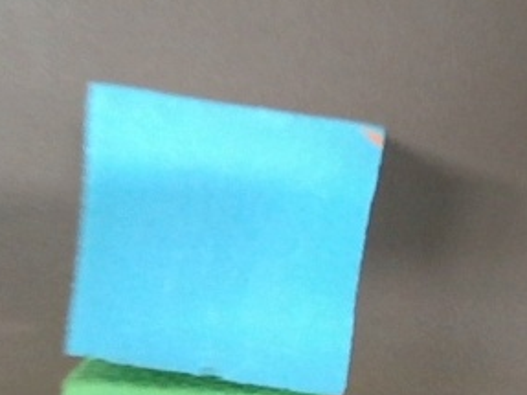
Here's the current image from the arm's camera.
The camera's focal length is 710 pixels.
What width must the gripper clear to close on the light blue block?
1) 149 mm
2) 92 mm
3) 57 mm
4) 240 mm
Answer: 3
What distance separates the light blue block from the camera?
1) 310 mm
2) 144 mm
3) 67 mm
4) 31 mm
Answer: 2
